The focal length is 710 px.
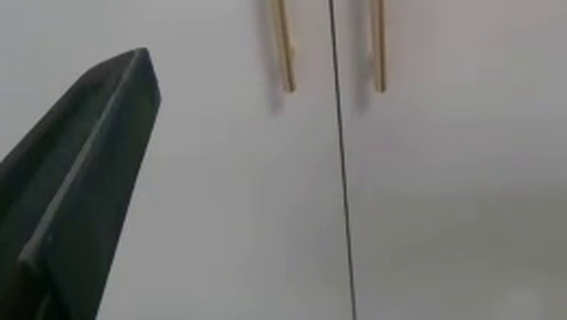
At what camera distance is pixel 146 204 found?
788mm

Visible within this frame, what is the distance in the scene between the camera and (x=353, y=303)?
901mm

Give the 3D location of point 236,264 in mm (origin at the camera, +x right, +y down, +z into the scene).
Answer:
(-51, 122, 860)

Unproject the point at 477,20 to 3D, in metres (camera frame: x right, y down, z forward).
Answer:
(0.169, -0.121, 0.593)

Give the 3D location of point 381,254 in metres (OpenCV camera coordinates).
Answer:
(0.117, 0.109, 0.827)

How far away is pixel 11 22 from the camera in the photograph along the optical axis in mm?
638

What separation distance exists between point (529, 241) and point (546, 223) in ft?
0.111

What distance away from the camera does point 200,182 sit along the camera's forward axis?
0.764 m

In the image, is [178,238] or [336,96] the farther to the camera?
[178,238]

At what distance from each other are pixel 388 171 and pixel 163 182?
0.236 m

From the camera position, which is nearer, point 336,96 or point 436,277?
point 336,96

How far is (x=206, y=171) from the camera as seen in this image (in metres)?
0.751

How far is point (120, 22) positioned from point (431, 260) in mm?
444

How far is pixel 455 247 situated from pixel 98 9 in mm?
464

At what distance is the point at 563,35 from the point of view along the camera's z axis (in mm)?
594

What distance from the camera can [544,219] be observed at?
0.761m

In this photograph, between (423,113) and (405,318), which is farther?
(405,318)

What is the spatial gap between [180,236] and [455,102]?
353mm

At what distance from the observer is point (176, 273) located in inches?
34.49

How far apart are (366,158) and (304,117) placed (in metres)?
0.083

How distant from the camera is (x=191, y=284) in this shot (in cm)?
88.9
